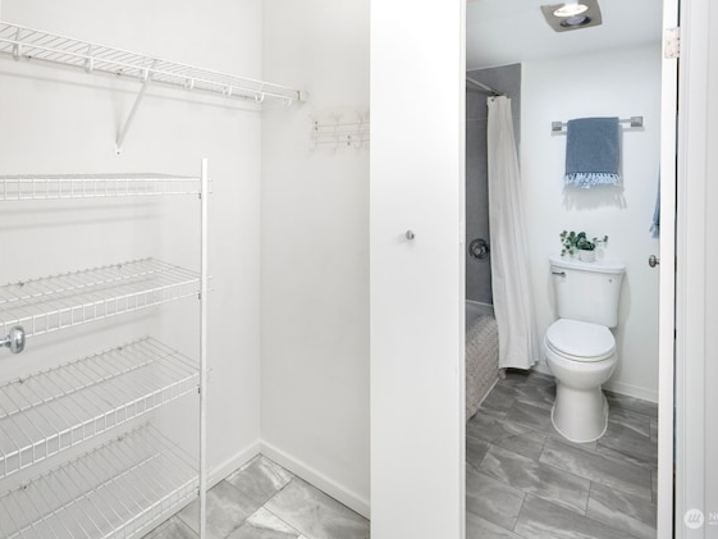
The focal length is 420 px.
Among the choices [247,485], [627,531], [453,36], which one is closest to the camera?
[453,36]

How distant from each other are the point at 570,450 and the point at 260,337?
1703 mm

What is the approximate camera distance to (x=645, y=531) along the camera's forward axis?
161 cm

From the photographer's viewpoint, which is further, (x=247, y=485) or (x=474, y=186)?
(x=474, y=186)

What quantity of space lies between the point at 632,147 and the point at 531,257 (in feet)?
2.86

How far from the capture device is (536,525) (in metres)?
1.68

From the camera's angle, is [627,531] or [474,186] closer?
[627,531]

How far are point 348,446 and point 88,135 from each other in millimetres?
1592

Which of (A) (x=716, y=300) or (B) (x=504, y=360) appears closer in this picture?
(A) (x=716, y=300)

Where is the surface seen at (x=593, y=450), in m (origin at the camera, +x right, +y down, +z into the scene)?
(1.21, 0.93, 2.11)

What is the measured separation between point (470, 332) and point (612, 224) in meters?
1.13

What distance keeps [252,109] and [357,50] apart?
62cm

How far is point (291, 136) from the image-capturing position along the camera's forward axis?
77.5 inches

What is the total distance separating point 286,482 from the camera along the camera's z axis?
2.04 m

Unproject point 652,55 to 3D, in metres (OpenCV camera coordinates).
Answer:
(1.65, -1.21, 2.31)

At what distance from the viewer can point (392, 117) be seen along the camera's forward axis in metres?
1.43

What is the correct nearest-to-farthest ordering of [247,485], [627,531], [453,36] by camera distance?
[453,36] < [627,531] < [247,485]

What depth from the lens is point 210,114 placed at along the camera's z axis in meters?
1.88

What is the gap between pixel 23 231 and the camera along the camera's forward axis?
4.53 ft

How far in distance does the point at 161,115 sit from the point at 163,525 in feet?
5.54

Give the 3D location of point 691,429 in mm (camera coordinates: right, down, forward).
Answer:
(868, 417, 1060)

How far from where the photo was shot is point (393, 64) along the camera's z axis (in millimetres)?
1411

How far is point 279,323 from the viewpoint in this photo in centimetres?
211
